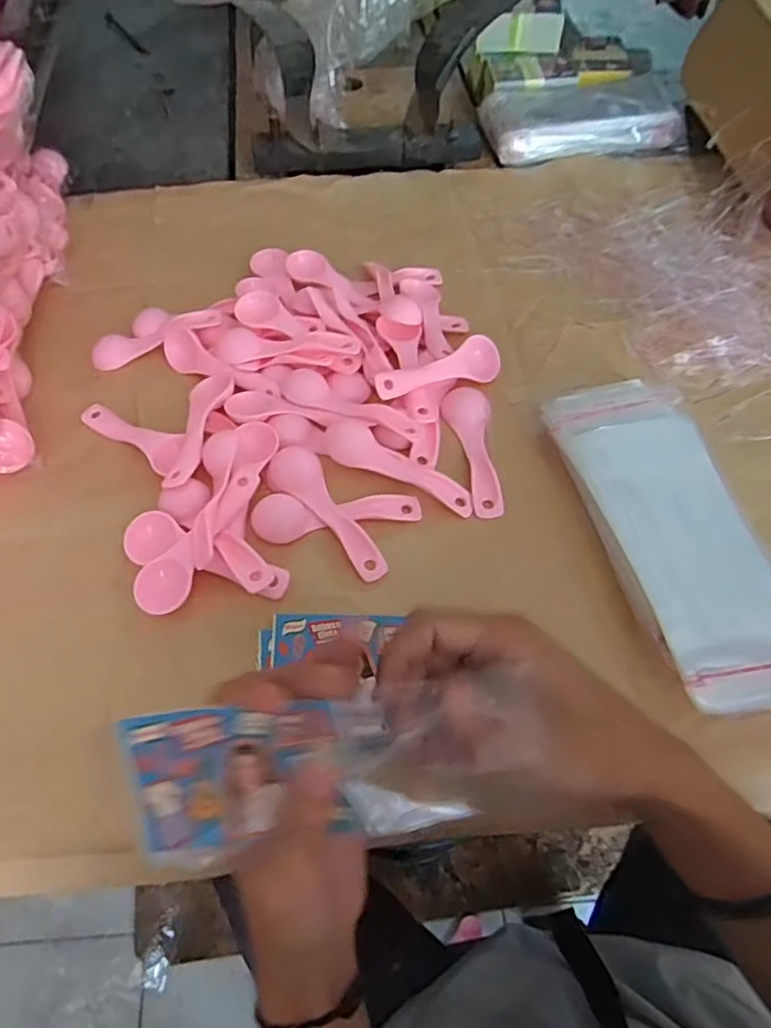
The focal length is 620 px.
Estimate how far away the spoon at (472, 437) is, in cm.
44.3
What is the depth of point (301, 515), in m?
0.408
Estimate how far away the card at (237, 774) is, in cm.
24.6
